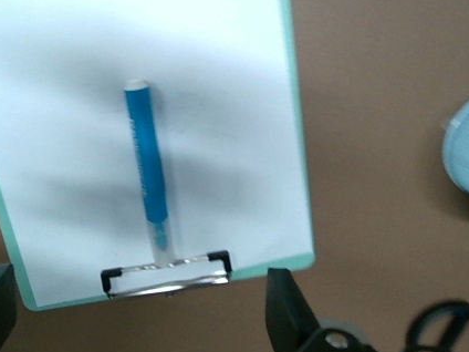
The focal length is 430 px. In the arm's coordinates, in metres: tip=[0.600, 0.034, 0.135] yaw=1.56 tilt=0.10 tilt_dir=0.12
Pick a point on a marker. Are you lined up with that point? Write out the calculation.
Marker: at (146, 166)
Spot straight below the gripper: (152, 171)
Error right in the image ≈ -0.004 m
Error up in the image ≈ 0.003 m
Image right, in the arm's axes = (cos(yaw), sin(yaw)) = (cos(1.56), sin(1.56)) = (0.011, 1.000)
Image up, in the arm's axes = (-sin(yaw), cos(yaw)) = (-1.000, 0.011)
Move = error right × image right + error up × image up = -0.004 × (0.011, 1.000) + 0.003 × (-1.000, 0.011) = (-0.003, -0.004) m
Goal = tip + move = (0.600, 0.034) + (-0.003, -0.004) = (0.597, 0.030) m
Length of the move = √((-0.003)² + (-0.004)²) = 0.005 m
Lined up (within 0.02 m)? 0.005 < 0.02, so yes
